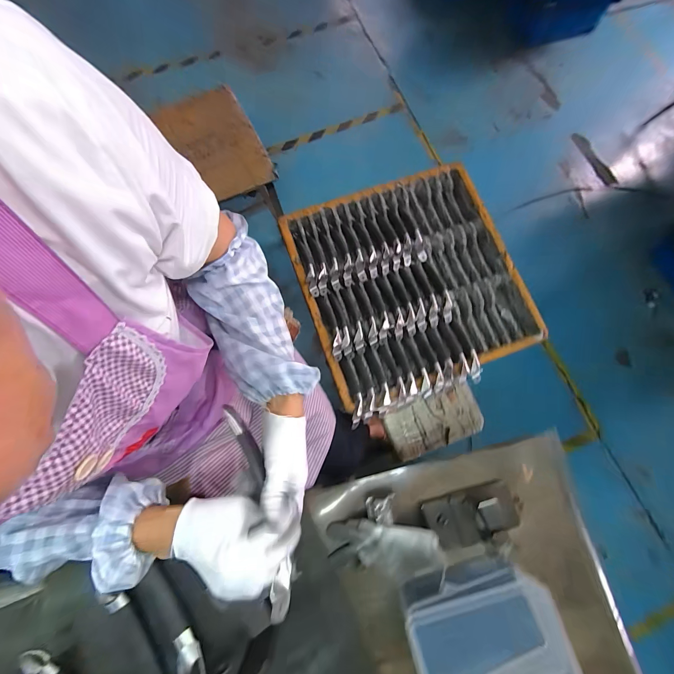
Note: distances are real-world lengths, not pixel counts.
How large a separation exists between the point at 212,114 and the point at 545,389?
5.484 feet

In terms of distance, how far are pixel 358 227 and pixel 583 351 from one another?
4.473 ft

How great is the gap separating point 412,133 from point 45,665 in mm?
2100

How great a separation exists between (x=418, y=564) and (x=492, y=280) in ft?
2.220

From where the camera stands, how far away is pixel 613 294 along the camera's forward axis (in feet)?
4.681

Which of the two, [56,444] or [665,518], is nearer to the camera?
[56,444]

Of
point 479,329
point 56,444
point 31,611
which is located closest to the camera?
point 56,444

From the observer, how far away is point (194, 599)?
390 mm

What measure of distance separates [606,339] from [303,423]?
172.2cm

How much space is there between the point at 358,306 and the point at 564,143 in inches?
66.79

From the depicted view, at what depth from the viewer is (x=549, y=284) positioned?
1518 mm

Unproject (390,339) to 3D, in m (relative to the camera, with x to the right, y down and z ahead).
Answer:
(0.138, 0.005, 0.750)

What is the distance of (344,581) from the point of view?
1.372 feet

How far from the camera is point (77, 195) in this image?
5.96 inches

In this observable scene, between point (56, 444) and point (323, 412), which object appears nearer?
point (56, 444)

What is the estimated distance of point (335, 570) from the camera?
424 mm

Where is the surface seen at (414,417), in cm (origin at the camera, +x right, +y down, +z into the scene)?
(22.6, 23.3, 84.7)

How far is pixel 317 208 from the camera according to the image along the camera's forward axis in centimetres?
79.1

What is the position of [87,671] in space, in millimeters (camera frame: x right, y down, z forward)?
(-332, 447, 390)

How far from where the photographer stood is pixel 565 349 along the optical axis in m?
1.468

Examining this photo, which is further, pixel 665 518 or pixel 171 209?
pixel 665 518

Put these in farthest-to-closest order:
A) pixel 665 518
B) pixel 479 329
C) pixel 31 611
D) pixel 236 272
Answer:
pixel 665 518 → pixel 479 329 → pixel 31 611 → pixel 236 272

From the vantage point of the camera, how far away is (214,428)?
1.600ft
